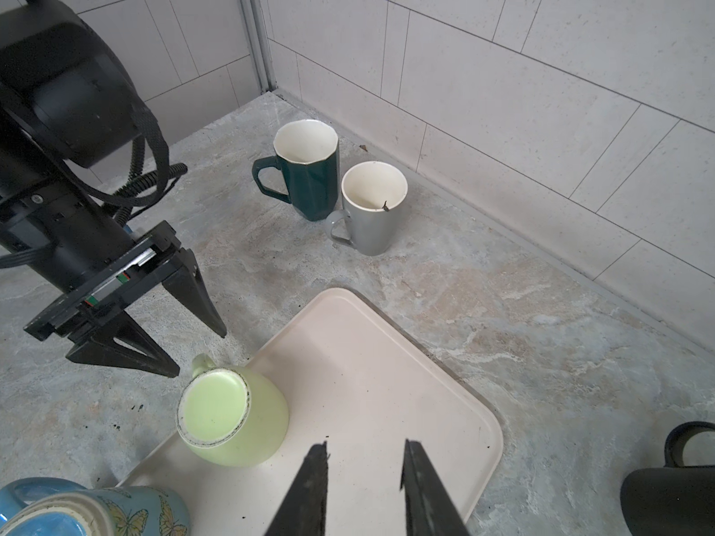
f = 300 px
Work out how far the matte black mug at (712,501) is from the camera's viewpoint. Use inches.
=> It's about 8.3 in away.
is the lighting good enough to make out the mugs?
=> yes, the light is even and the mugs show up clearly.
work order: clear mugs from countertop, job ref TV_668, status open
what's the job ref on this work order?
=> it's TV_668
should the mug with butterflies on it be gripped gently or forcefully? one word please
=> gently
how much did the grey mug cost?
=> can't tell from the photo
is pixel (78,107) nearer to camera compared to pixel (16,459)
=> yes
